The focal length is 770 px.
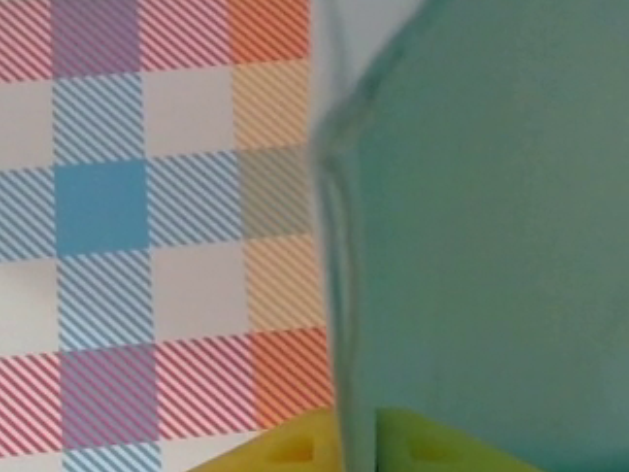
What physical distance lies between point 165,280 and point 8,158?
194mm

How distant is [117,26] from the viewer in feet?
2.48

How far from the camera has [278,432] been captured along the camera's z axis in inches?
3.41

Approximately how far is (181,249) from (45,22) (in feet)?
0.88

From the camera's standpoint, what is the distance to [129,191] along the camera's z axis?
0.74 m

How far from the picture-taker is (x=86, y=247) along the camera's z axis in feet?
2.40

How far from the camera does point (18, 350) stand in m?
0.72

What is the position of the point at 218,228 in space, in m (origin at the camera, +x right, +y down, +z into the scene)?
(-0.091, -0.008, 0.735)

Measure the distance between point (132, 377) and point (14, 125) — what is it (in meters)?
0.27

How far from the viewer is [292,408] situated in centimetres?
71.7

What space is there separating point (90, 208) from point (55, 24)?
0.19 metres

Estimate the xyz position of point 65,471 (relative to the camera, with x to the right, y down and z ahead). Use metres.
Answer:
(-0.222, 0.208, 0.710)

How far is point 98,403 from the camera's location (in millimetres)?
717

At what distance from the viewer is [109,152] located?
742 mm

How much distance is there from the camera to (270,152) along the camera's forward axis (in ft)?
2.44

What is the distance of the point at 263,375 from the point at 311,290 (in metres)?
0.09

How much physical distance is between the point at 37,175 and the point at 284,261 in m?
0.25

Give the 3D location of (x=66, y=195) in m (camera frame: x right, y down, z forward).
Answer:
(-0.236, -0.040, 0.737)
